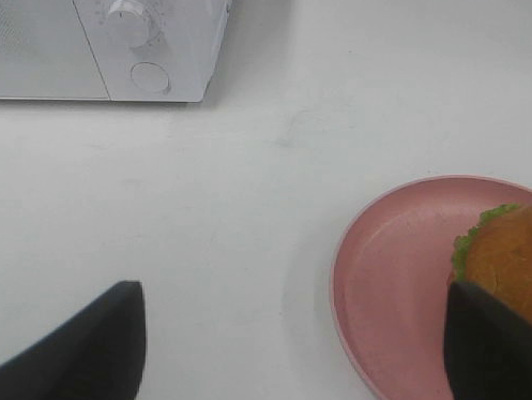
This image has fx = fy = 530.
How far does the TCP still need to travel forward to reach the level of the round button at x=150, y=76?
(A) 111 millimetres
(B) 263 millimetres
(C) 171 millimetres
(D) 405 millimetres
D
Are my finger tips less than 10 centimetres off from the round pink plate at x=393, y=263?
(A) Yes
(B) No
B
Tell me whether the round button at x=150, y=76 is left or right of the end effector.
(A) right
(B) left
B
